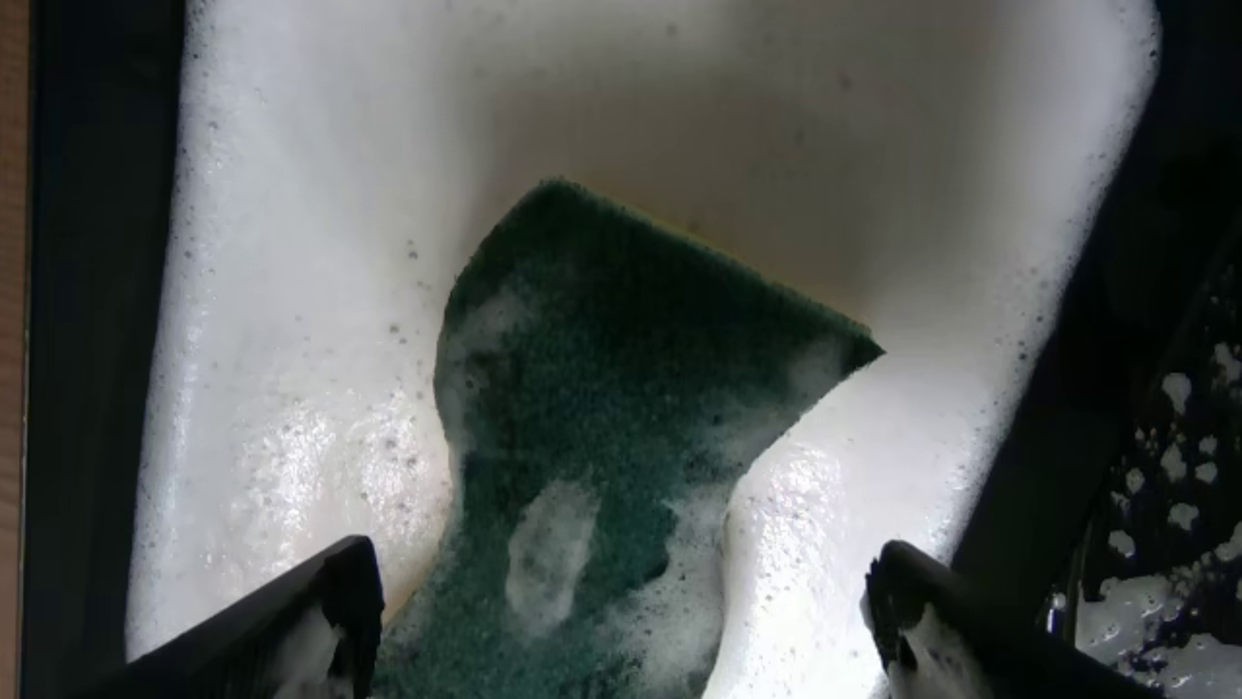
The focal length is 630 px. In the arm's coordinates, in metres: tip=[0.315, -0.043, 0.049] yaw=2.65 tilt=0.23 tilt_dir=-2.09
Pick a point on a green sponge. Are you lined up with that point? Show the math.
Green sponge: at (635, 362)
Where the gripper would land: (620, 520)
Error right in the image ~ 0.002 m
Error up in the image ~ 0.030 m
Image right, in the arm's axes = (cos(yaw), sin(yaw)) = (cos(2.65), sin(2.65)) = (-0.882, 0.472)
Image up, in the arm's axes = (-sin(yaw), cos(yaw)) = (-0.472, -0.882)
Move = error right * image right + error up * image up = 0.002 * (-0.882, 0.472) + 0.030 * (-0.472, -0.882) = (-0.016, -0.026) m
New position = tip + move = (0.315, -0.043) + (-0.016, -0.026) = (0.299, -0.069) m
Length of the move = sqrt((-0.016)**2 + (-0.026)**2) = 0.031 m
Lined up (within 0.02 m)? 0.031 >= 0.02, so no
